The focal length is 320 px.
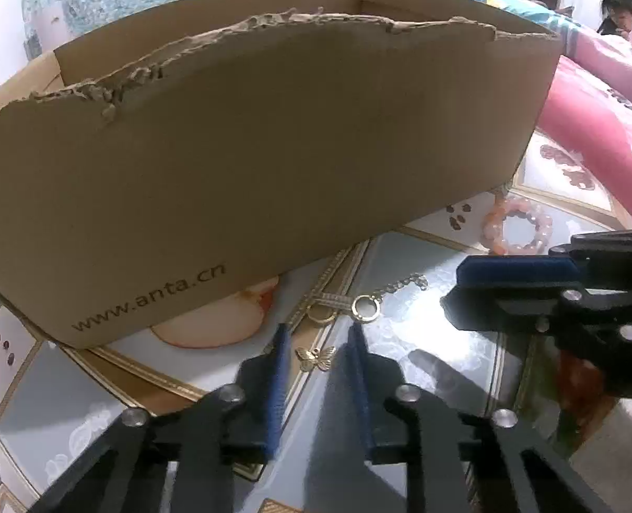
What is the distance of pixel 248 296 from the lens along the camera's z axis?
0.145 meters

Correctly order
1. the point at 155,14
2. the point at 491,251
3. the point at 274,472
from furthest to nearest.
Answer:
the point at 155,14 > the point at 491,251 > the point at 274,472

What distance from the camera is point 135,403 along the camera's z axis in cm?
11.2

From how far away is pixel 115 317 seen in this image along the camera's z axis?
11.8 centimetres

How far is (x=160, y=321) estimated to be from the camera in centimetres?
13.5

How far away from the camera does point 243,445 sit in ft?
0.214

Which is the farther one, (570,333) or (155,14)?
(155,14)

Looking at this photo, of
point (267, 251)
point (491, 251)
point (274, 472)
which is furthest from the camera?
point (491, 251)

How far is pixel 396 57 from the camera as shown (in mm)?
87

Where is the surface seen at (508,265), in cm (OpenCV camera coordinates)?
(7.6, 0.4, 11.0)

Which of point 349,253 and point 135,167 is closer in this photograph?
point 135,167

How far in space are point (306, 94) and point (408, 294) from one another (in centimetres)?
9.8

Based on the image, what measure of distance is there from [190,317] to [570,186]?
282mm

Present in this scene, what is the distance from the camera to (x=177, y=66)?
6.3cm

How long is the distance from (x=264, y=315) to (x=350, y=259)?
50 millimetres

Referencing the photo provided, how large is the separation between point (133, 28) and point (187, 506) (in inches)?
11.82

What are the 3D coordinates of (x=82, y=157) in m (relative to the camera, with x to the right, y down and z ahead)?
(-0.062, -0.027, 0.066)

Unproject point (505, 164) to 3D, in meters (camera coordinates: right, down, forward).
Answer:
(0.121, -0.059, 0.174)

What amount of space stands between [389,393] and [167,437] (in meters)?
0.061

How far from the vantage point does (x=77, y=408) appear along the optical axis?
10.6 centimetres

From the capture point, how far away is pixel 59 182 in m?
0.067

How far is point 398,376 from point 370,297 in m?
0.056

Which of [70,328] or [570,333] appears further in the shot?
[70,328]
